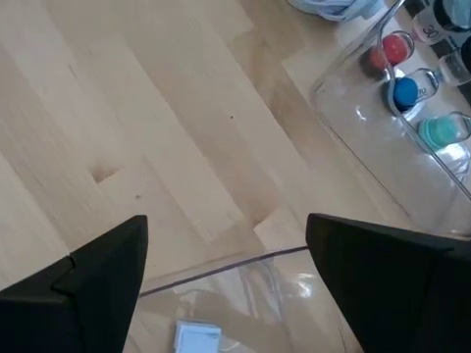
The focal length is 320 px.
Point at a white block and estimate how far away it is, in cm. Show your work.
Position in the image: (202, 336)
Edges: (175, 336), (220, 336)
Size in the image = 220 - 175 = 45 px
Real size ≈ 3.6 cm
Distance from the camera = focal length × real size / size in the image = 320 × 3.6 / 45 = 25.6 cm
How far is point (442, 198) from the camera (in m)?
0.394
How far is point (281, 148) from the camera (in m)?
0.334
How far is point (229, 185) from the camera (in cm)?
30.7
